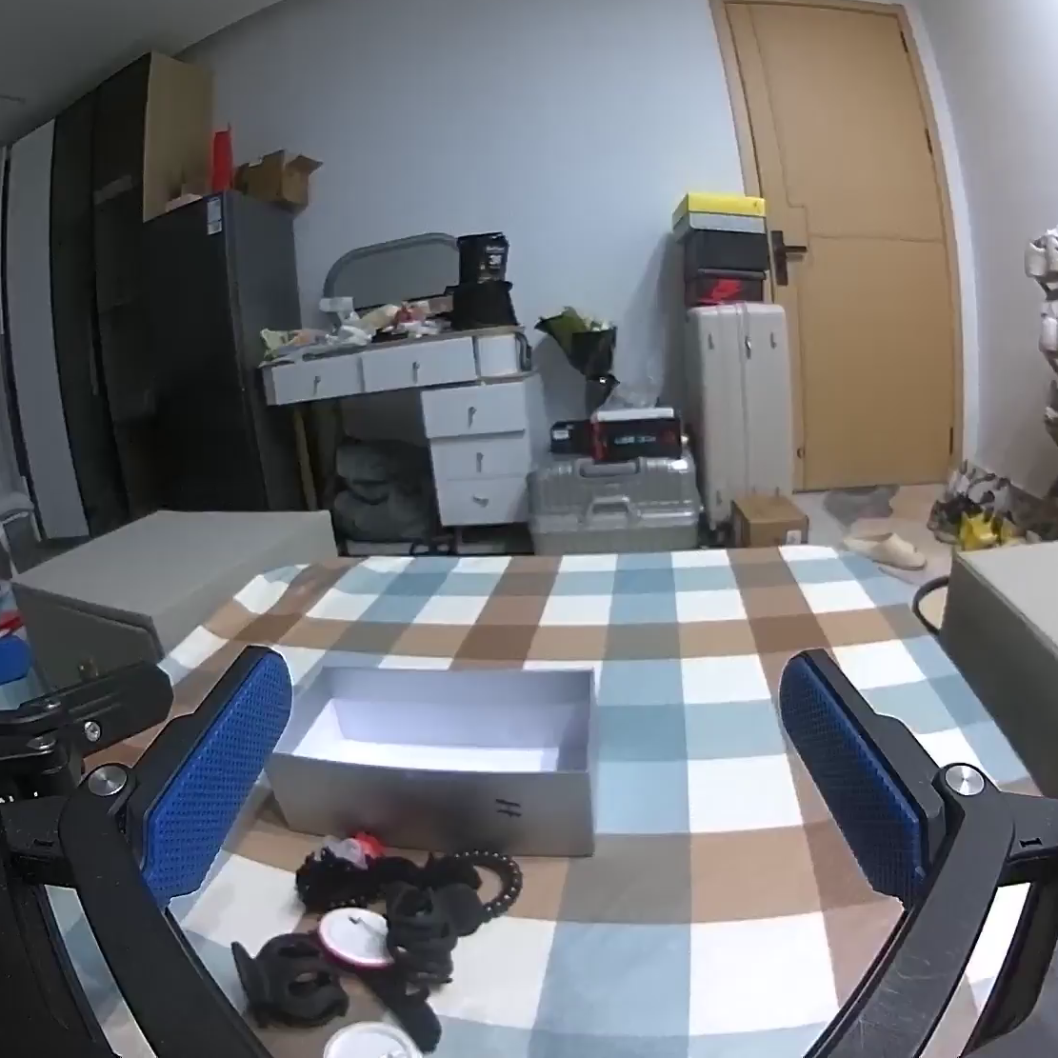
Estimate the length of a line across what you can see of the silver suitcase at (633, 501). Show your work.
True size ≈ 46.7 cm
Edges: (530, 506), (699, 498)
Apparent size = sqrt((699 - 530)^2 + (506 - 498)^2) = 169 px
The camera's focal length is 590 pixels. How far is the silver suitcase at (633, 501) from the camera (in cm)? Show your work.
Distance from the camera = focal length * true size / apparent size = 590 * 46.7 / 169 = 163.0 cm
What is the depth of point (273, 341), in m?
2.020
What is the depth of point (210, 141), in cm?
214.4
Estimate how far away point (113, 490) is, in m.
2.252
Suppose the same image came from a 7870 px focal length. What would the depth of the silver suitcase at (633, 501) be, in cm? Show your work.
Distance from the camera = focal length * true size / apparent size = 7870 * 46.7 / 169 = 2174.7 cm
